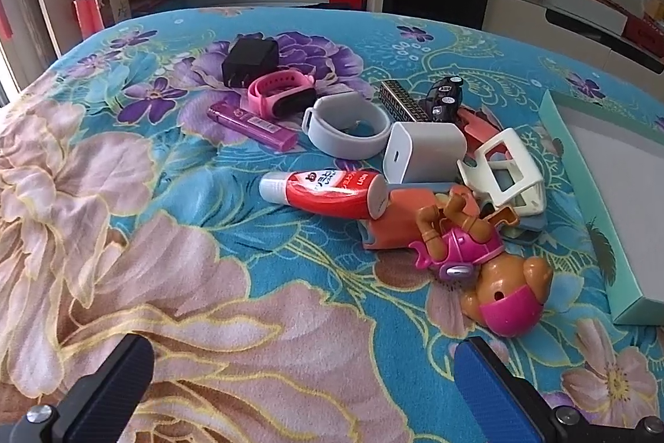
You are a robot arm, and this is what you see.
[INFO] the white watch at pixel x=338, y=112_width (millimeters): 56
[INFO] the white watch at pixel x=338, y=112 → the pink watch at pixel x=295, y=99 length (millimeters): 45
